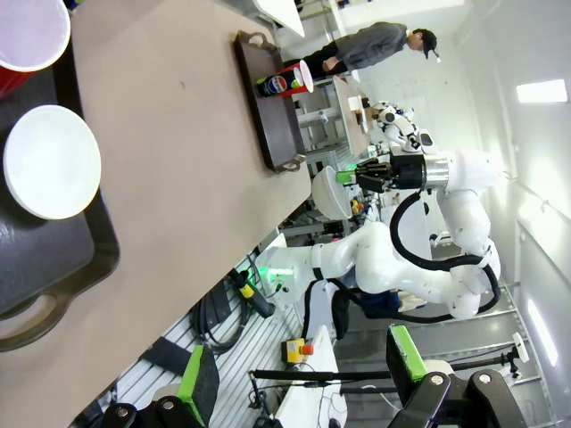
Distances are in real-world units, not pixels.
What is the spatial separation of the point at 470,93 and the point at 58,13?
4801 mm

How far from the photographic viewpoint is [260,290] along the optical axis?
3.175 feet

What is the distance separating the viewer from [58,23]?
197mm

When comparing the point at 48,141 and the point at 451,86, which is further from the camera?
the point at 451,86

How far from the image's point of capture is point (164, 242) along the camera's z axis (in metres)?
0.45

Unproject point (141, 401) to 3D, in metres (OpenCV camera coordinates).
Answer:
(-0.268, 0.341, 0.495)

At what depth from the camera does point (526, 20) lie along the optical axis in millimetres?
2159

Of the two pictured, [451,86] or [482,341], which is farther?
[451,86]

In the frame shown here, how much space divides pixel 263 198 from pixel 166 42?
417 millimetres

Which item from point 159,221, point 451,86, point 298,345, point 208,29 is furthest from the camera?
point 451,86

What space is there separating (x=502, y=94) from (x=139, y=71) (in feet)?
13.51

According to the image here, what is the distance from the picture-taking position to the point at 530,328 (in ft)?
9.80

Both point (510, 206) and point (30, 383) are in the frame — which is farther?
point (510, 206)

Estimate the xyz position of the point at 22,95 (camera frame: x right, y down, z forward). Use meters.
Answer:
(-0.285, -0.134, 0.249)

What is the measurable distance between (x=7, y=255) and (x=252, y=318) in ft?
2.45

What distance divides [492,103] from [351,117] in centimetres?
262.4

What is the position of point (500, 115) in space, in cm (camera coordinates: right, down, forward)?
(269.9, -130.0, 329.6)

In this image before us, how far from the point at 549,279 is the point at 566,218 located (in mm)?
781

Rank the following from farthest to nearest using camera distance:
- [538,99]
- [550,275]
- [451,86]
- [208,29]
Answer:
[451,86] → [550,275] → [538,99] → [208,29]

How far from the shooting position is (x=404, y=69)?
12.843ft

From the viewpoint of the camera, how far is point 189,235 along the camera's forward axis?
1.659ft

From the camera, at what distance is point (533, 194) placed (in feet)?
9.53

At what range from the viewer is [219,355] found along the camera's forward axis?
2.411 feet
